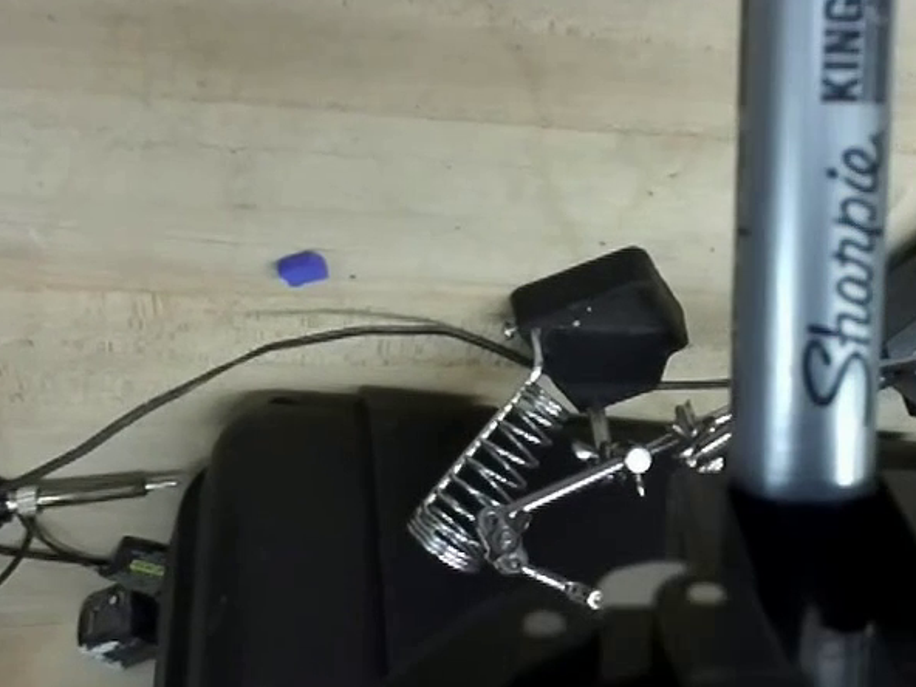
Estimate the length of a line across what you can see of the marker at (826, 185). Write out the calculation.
Actual size: about 2.0 cm
Opposite edges: (737, 183), (887, 188)
Apparent size = sqrt((887 - 737)^2 + (188 - 183)^2) = 150 px
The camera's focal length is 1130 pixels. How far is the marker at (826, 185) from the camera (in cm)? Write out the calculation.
Distance = focal length * actual size / apparent size = 1130 * 2.0 / 150 = 15.1 cm
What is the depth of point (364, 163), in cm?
35.7
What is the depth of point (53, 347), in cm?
41.4
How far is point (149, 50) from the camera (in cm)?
30.7
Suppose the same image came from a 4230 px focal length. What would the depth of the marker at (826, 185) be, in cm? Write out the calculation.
Distance = focal length * actual size / apparent size = 4230 * 2.0 / 150 = 56.4 cm
